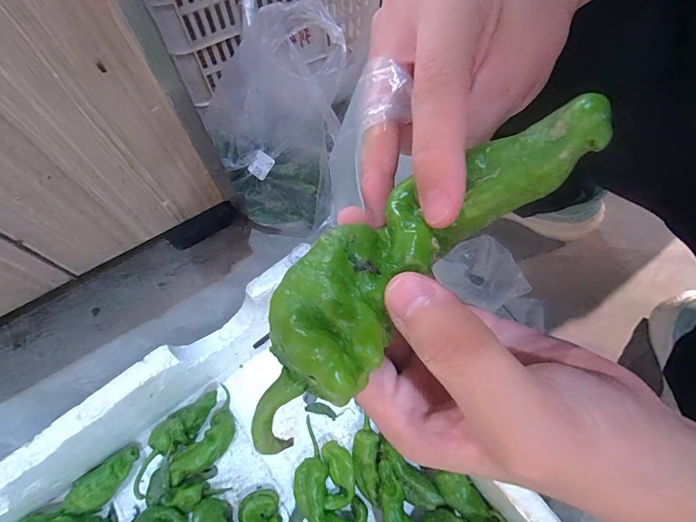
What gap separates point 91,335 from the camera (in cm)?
59.1

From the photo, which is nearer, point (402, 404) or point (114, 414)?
point (402, 404)

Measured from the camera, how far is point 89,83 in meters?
0.35

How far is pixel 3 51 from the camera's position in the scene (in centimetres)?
29.6

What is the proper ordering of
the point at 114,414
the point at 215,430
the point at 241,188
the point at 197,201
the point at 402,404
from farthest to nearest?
the point at 241,188 → the point at 197,201 → the point at 215,430 → the point at 114,414 → the point at 402,404

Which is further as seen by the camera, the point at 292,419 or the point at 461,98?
the point at 292,419

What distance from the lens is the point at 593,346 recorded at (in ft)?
1.90

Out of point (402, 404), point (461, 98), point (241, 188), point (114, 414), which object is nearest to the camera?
point (461, 98)

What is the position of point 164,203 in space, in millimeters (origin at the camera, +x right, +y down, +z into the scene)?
(-253, -80, 510)

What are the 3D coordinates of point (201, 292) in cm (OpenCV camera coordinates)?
(-24.6, 5.1, 61.6)

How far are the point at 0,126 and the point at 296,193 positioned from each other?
1.194ft

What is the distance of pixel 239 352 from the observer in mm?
513

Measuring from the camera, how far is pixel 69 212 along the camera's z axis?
43.5 centimetres

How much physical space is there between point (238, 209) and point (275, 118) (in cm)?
16.5

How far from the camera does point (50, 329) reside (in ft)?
1.96

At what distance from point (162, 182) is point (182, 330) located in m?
0.24

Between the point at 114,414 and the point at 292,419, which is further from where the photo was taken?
the point at 292,419

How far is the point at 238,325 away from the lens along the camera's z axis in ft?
1.54

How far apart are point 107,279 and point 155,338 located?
0.488 feet

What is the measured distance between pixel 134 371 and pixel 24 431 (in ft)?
0.98

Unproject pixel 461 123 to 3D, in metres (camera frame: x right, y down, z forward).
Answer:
(0.036, -0.044, 0.117)

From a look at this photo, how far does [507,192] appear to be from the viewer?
0.12 meters

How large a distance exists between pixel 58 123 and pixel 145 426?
0.37 meters
